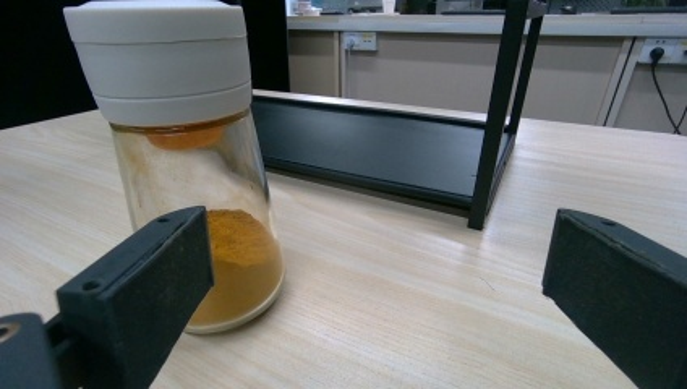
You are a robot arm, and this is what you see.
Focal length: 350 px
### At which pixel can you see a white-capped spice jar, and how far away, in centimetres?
(x=183, y=154), 14.1 cm

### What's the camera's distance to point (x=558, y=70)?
approximately 126.1 cm

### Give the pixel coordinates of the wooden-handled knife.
not visible

